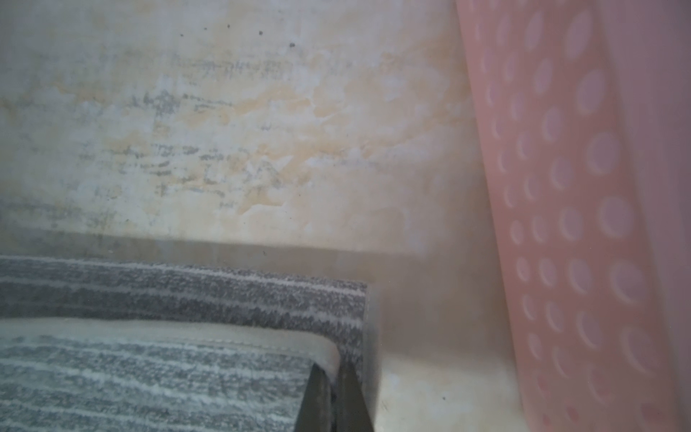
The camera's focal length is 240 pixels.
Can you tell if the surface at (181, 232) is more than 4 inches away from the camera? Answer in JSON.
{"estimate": true}

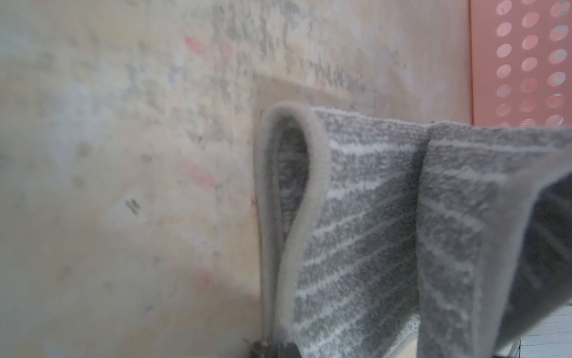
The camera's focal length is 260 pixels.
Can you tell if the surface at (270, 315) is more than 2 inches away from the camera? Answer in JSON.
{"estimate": true}

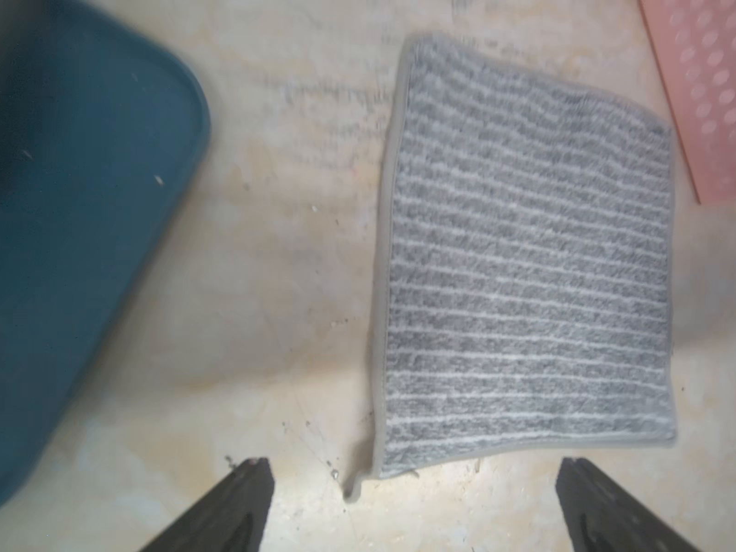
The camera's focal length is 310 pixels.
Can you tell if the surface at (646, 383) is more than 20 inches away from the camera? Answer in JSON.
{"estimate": false}

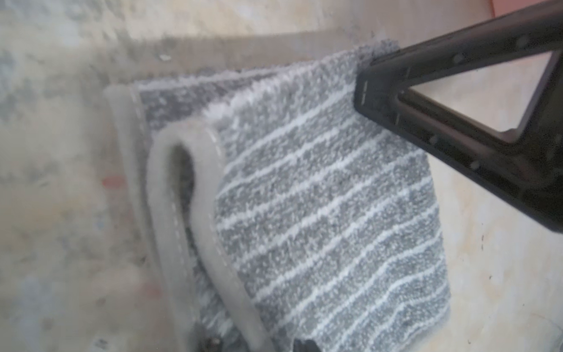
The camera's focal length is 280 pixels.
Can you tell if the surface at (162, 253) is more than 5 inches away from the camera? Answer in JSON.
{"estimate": false}

